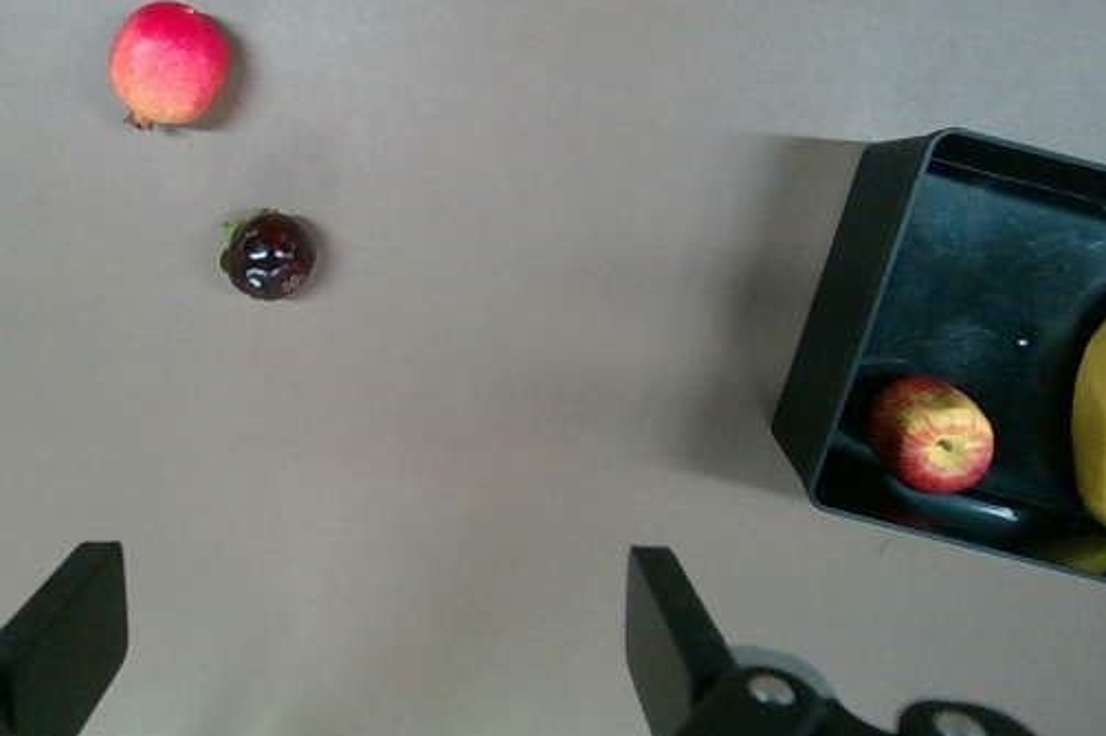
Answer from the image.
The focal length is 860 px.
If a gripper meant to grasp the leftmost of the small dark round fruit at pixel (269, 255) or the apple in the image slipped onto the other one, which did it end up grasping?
the apple
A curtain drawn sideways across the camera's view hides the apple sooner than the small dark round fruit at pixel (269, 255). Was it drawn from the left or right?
right
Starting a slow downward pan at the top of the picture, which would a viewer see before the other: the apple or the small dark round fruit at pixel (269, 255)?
the small dark round fruit
